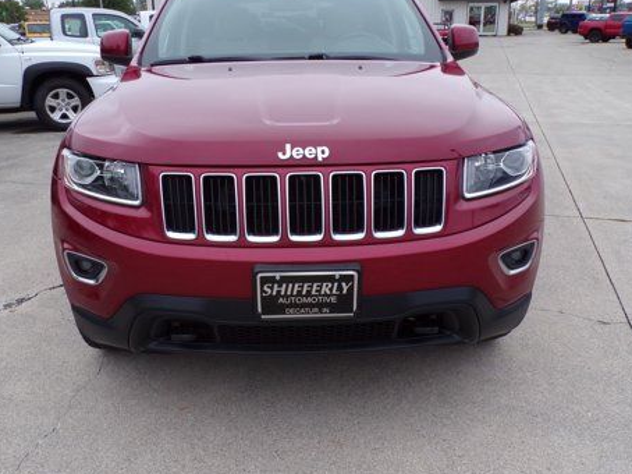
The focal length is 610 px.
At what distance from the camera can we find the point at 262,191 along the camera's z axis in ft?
6.47

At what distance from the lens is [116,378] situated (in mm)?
2672

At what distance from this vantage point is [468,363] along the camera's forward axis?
2.77 meters

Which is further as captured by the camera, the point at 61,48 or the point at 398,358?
the point at 61,48

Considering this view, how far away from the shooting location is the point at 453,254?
202cm

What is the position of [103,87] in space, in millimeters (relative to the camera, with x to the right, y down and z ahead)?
(-2987, -2107, 8483)

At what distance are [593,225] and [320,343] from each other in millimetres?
3132

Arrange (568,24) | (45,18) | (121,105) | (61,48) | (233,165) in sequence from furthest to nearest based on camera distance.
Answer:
(45,18) → (568,24) → (61,48) → (121,105) → (233,165)

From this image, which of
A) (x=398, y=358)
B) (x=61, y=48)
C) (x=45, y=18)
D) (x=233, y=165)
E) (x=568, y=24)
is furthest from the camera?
(x=45, y=18)

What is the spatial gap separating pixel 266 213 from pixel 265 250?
0.12m

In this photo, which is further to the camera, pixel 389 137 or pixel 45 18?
pixel 45 18

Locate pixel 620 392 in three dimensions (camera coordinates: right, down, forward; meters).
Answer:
(1.26, 0.64, 2.56)

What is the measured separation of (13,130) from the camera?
886 cm

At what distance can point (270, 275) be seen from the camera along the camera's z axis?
1.94m

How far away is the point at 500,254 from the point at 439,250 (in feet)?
0.83

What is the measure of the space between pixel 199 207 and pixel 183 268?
21 cm

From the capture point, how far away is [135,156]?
2.02m

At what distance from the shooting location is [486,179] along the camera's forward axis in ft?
7.00

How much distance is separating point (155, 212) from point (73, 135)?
0.51m

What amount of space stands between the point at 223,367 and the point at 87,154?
1.14m

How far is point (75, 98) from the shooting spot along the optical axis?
8.62 m

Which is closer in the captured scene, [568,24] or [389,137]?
[389,137]

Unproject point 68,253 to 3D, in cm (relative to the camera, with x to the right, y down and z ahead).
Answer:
(-88, 6, 217)
